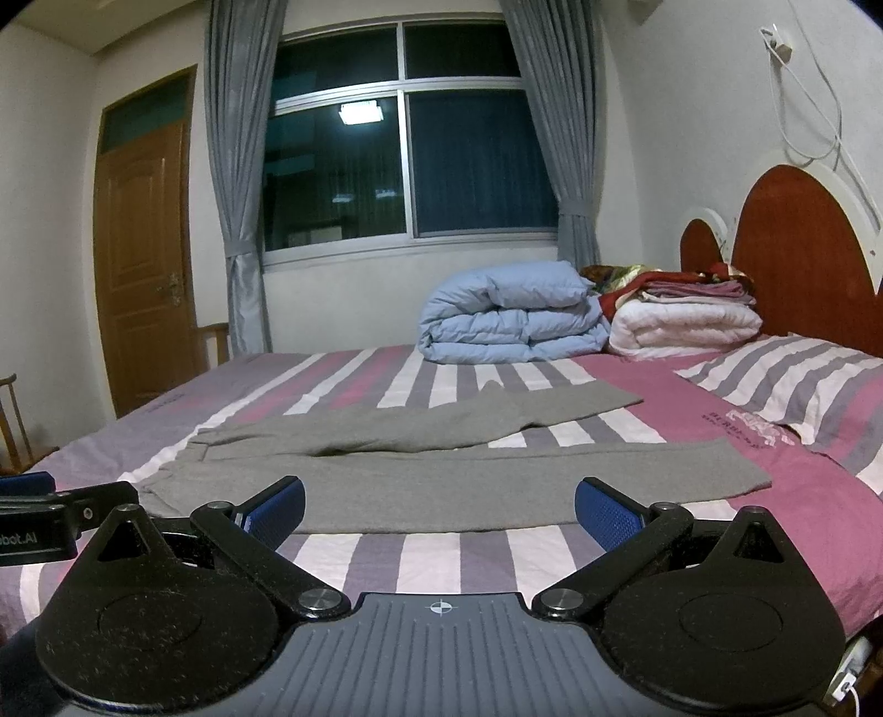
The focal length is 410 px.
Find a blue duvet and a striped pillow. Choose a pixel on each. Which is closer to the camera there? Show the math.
Blue duvet: pixel (538, 309), depth ≈ 114.2 cm
Striped pillow: pixel (777, 384), depth ≈ 60.7 cm
Comparison: 60.7 < 114.2
Answer: striped pillow
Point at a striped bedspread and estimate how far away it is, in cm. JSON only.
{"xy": [164, 419], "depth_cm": 83.7}
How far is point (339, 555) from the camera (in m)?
0.369
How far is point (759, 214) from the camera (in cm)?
92.3
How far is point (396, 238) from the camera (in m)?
2.053
